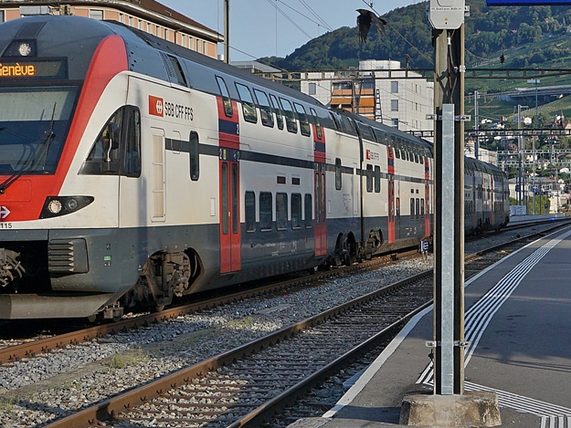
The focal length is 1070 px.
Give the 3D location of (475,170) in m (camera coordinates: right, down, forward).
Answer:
(8.35, -1.93, 47.06)

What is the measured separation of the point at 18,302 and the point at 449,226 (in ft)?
22.3

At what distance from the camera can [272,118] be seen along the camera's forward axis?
811 inches

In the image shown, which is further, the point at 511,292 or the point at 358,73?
the point at 358,73

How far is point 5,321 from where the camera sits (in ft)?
53.7

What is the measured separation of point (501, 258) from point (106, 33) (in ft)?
71.6

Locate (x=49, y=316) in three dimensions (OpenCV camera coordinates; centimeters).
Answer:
(-299, 129, 1365)

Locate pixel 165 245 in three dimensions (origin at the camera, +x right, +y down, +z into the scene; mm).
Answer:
(-1704, 441, 15309)

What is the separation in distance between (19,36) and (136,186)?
248cm

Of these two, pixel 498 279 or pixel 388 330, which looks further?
pixel 498 279

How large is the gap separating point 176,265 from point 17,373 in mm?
4834

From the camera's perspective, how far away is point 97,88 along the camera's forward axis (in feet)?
44.0

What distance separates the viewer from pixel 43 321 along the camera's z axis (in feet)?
52.9

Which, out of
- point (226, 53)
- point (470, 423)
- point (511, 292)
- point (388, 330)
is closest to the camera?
point (470, 423)

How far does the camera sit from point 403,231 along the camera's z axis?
33.8 m

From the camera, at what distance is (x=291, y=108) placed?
22.3 m

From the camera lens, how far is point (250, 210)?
19.1 m

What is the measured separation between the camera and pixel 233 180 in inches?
710

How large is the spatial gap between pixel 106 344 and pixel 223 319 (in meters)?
2.95

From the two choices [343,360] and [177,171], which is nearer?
[343,360]

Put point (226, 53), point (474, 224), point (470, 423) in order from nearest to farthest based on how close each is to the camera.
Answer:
point (470, 423) < point (226, 53) < point (474, 224)

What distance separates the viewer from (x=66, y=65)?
13.6m

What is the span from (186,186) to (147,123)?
1.70m
